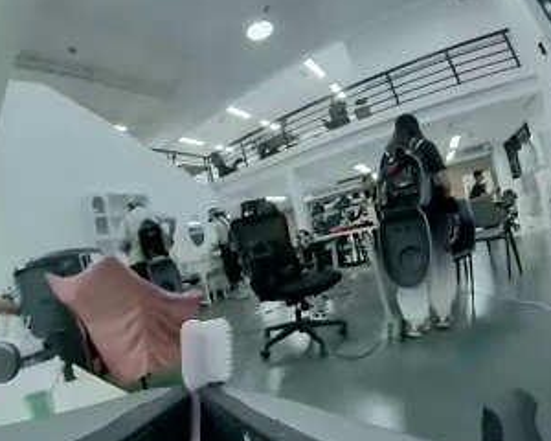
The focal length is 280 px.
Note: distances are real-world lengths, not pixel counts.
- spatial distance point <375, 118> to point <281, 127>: 7.7 feet
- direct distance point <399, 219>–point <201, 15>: 19.5 feet
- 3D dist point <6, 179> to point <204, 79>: 20.4 feet
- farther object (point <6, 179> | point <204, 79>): point <204, 79>
